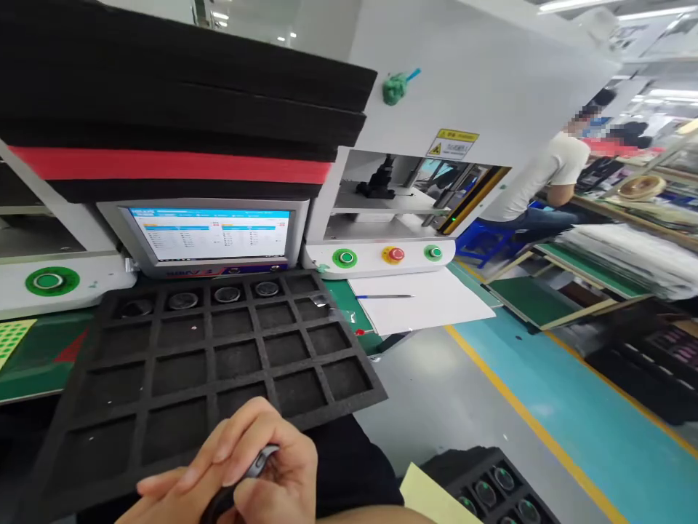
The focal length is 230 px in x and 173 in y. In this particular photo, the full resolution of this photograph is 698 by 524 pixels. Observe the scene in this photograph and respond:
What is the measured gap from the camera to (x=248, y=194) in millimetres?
313

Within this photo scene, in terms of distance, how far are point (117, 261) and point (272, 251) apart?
10.03 inches

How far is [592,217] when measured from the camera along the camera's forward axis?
2.06 metres

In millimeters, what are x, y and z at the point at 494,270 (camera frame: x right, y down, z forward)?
(1112, 89, 1961)

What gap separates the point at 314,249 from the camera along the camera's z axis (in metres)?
0.49

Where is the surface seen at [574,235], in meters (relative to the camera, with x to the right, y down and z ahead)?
(1.143, -0.181, 1.345)

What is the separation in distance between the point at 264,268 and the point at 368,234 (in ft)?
0.93

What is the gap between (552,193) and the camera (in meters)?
1.42

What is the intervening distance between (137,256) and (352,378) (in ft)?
1.39

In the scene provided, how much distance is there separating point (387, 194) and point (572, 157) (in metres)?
1.17

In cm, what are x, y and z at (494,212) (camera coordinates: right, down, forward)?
(85.0, -39.4, 149.8)

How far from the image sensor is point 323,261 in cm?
48.8

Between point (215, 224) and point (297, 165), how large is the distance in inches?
6.96

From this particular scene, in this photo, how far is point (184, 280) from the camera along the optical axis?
0.40m

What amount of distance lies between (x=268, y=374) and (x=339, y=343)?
0.419 feet

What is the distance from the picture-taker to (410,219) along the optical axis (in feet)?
2.24

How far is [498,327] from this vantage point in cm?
139.7

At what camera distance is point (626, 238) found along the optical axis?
1.35 meters
